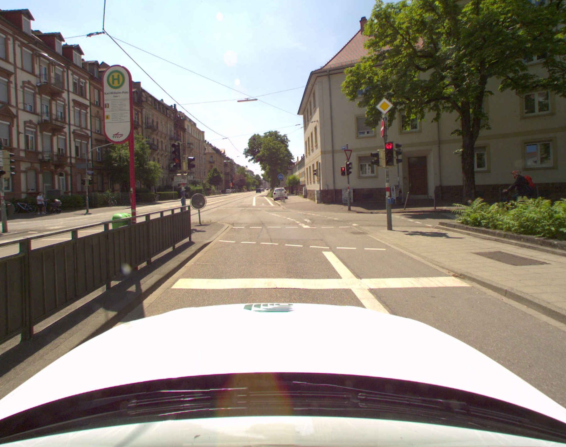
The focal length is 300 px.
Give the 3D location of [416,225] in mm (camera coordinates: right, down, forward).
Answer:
(4978, 17, 11838)

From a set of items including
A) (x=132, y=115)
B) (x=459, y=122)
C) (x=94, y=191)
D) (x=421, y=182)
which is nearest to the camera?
(x=132, y=115)

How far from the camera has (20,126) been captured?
2463 cm

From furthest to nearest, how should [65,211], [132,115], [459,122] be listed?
[65,211] > [459,122] > [132,115]

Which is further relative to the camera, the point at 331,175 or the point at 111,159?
the point at 111,159

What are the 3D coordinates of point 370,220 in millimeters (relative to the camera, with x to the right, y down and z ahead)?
(3775, -178, 13630)

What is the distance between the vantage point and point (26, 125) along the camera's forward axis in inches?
996

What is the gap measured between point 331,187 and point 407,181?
5.41 metres

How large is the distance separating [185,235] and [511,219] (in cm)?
843

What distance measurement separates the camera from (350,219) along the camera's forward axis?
14046 mm

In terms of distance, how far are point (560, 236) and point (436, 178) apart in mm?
15433

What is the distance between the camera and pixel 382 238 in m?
9.25

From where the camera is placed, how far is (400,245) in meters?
8.19

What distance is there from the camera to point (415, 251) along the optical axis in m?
7.42

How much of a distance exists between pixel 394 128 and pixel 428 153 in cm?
289

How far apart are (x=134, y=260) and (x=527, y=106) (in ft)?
75.6

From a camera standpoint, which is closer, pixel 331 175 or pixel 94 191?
pixel 331 175

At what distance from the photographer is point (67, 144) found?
30.8 metres

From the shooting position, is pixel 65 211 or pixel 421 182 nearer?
pixel 421 182

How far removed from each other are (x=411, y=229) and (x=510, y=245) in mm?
3549

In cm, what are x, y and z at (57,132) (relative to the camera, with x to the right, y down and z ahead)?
(-2287, -902, 2832)

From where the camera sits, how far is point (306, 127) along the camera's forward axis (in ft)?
107

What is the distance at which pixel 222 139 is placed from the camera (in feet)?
79.2
